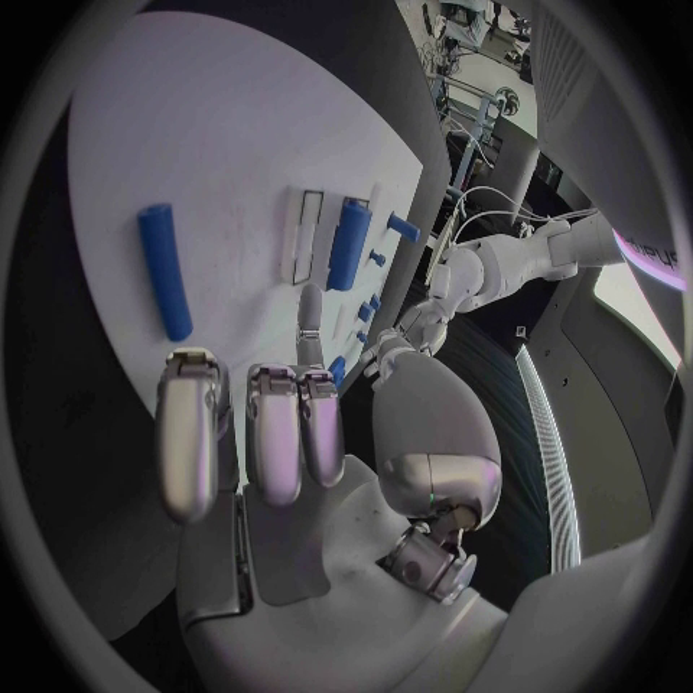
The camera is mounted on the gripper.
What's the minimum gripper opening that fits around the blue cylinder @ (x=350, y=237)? 2.3 centimeters
